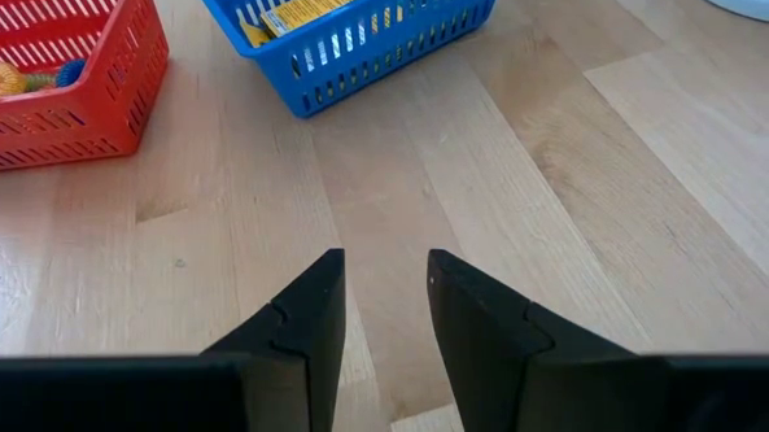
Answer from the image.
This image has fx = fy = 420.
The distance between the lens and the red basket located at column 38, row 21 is 26.1 centimeters.
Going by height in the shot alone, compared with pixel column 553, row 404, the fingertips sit higher.
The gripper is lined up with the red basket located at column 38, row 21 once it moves 20.8 centimeters left and 6.7 centimeters up.
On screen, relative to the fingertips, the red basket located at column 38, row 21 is higher.
